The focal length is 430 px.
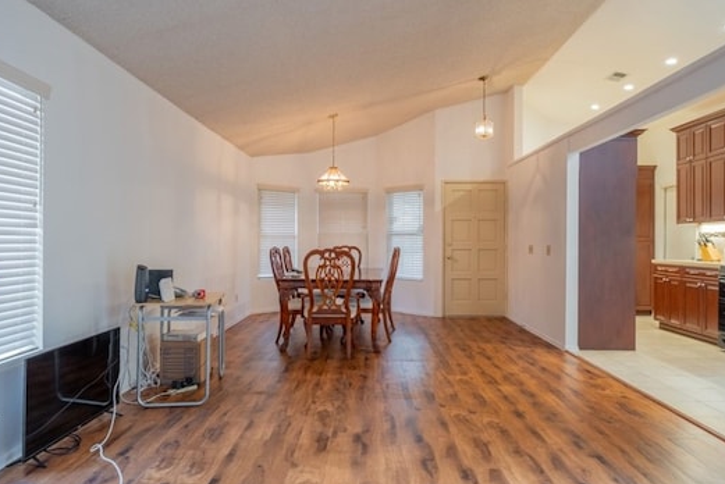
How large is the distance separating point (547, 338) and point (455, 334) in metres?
1.04

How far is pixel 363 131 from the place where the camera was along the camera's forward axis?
22.0 feet

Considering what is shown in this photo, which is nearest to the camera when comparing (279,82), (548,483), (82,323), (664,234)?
(548,483)

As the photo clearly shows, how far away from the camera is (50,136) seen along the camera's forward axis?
2.46 m

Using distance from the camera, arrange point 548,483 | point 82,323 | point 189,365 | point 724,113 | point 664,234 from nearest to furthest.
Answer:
1. point 548,483
2. point 82,323
3. point 189,365
4. point 724,113
5. point 664,234

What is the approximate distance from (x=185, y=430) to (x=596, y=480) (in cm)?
223

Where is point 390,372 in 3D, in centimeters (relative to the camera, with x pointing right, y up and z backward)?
(24, -113, -377)

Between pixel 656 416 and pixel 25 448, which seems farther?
pixel 656 416

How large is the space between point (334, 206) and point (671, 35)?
4.79 metres

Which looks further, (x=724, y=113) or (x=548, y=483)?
(x=724, y=113)

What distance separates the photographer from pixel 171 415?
2.82 m

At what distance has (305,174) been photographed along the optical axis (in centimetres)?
704

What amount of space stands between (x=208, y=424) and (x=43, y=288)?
123 centimetres

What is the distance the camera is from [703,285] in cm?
498

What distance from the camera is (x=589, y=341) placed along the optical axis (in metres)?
4.59

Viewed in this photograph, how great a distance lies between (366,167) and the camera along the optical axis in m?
7.20

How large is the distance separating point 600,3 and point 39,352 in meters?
5.17

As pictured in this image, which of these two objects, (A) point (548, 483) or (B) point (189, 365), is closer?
(A) point (548, 483)

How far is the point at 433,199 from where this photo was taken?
21.4 feet

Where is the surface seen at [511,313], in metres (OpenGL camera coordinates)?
(2.16, -1.04, -6.29)

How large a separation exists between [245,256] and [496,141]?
4099 millimetres

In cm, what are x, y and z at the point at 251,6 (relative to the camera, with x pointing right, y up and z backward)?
(-69, 146, -266)

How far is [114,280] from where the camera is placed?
10.0ft
